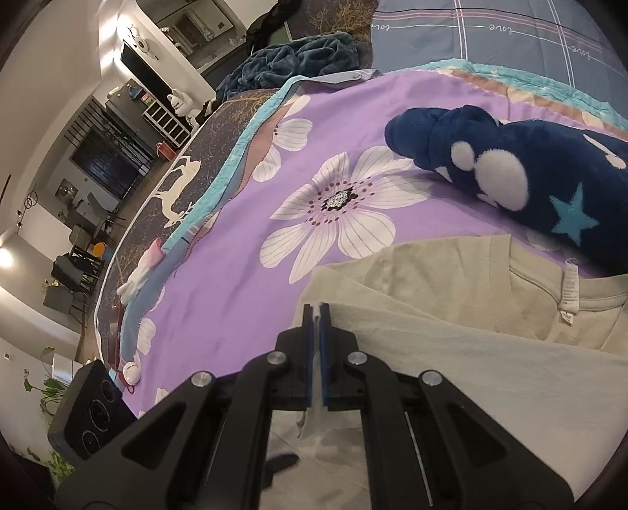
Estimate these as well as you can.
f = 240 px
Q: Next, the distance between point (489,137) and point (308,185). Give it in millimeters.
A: 264
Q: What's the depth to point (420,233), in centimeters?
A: 22.5
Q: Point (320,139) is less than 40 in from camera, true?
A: Yes.
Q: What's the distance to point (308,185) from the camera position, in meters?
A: 0.362
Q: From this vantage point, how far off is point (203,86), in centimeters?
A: 198.8
